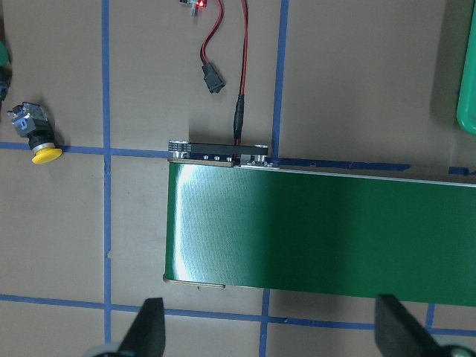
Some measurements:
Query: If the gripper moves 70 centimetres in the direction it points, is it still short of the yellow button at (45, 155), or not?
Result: no
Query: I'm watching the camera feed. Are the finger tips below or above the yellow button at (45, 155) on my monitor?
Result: below
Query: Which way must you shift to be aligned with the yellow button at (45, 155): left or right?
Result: left
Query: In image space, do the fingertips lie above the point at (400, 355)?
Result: yes
